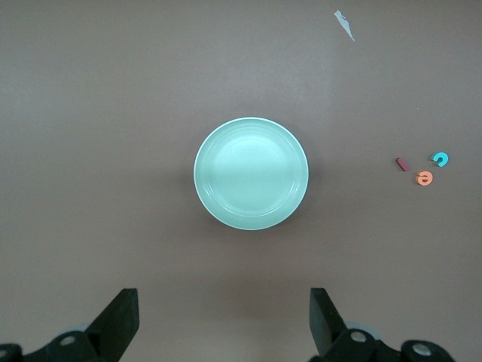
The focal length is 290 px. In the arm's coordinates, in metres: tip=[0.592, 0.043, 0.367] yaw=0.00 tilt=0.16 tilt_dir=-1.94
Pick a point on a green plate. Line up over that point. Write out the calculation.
Green plate: pixel (250, 165)
Going straight down, the gripper lands at: (249, 170)
Gap right in the image ≈ 0.001 m
Gap up in the image ≈ 0.008 m
Image right, in the arm's axes = (cos(yaw), sin(yaw)) = (cos(0.00), sin(0.00)) = (1.000, 0.000)
Image up, in the arm's axes = (-sin(yaw), cos(yaw)) = (0.000, 1.000)
Move = gap right × image right + gap up × image up = 0.001 × (1.000, 0.000) + 0.008 × (0.000, 1.000) = (0.001, 0.008) m
New position = tip + move = (0.592, 0.043) + (0.001, 0.008) = (0.593, 0.051) m
Length of the move = √(0.001² + 0.008²) = 0.008 m
Lined up before the move (within 0.02 m)? 0.008 < 0.02, so yes
